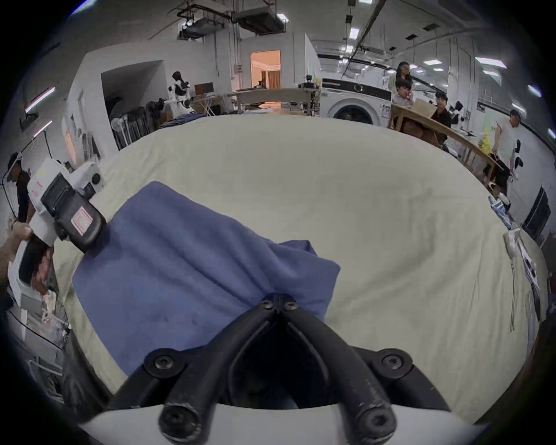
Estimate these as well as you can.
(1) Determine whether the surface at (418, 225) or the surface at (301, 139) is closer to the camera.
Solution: surface at (418, 225)
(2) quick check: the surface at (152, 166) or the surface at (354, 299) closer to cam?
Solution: surface at (354, 299)
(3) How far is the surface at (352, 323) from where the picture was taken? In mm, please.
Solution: 103
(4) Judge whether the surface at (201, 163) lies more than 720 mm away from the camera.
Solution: No.
